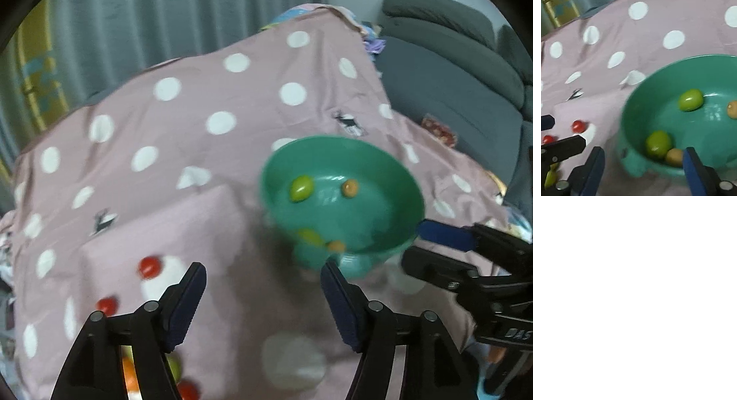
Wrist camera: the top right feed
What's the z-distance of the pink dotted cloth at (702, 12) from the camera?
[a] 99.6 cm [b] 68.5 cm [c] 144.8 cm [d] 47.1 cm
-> d
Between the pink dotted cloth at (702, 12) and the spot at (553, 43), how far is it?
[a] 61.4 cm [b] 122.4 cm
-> a
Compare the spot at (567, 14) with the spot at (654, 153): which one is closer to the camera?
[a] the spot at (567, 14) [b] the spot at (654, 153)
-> b
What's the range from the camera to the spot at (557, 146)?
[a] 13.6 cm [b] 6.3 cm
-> a
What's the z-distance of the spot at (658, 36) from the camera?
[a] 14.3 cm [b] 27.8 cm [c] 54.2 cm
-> c
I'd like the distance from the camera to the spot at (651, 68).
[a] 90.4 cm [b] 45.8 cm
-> b
